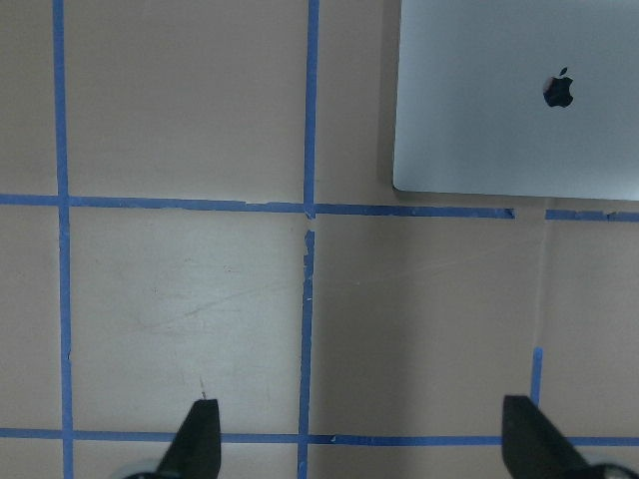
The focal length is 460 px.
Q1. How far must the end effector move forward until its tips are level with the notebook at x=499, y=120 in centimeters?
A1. The notebook at x=499, y=120: 30.6 centimetres.

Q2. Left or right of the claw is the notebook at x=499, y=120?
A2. My answer: right.

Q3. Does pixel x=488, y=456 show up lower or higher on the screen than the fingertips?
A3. Pixel x=488, y=456 is lower in the photo.

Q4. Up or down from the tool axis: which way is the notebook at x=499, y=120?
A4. Shift up.

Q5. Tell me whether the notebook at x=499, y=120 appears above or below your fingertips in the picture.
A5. The notebook at x=499, y=120 appears above the fingertips in the picture.

